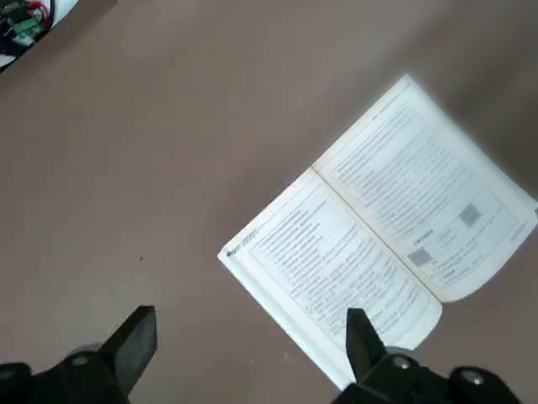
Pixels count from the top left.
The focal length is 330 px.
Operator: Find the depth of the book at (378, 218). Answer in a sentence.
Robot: The book at (378, 218) lies at roughly 39.8 centimeters from the camera.
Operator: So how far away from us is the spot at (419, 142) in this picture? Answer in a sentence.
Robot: The camera's distance to the spot at (419, 142) comes out to 40.7 centimeters.
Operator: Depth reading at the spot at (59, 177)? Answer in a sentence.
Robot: The estimated depth of the spot at (59, 177) from the camera is 41.7 centimeters.
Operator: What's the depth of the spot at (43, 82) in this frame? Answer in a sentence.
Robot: From the lens, the spot at (43, 82) is about 41.7 centimeters away.
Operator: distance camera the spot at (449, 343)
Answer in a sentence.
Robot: The distance between the lens and the spot at (449, 343) is 41.7 centimeters.
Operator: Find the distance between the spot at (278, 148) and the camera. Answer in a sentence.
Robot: Along the camera's viewing axis, the spot at (278, 148) is 41.7 centimeters out.
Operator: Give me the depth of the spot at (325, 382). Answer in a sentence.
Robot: The range from the camera to the spot at (325, 382) is 41.8 centimeters.
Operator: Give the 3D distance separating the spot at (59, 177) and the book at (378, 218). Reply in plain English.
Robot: Straight-line distance, the spot at (59, 177) to the book at (378, 218): 40.7 centimeters.
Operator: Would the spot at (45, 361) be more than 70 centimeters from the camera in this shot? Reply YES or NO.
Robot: NO.
